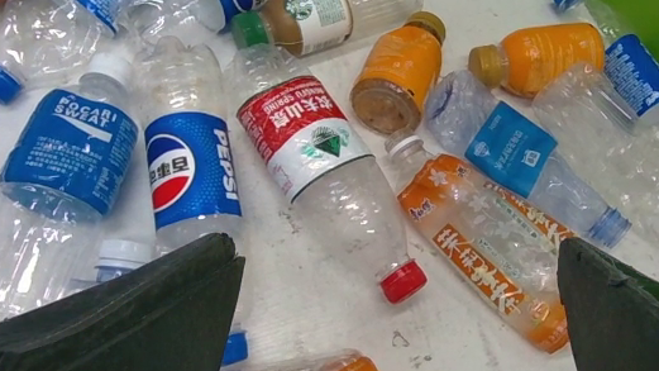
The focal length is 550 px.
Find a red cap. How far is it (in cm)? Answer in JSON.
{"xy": [406, 279], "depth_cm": 38.3}
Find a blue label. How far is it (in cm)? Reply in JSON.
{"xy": [190, 158], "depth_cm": 36.3}
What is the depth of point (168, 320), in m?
0.107
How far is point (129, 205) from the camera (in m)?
0.394
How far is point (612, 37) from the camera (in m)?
0.532
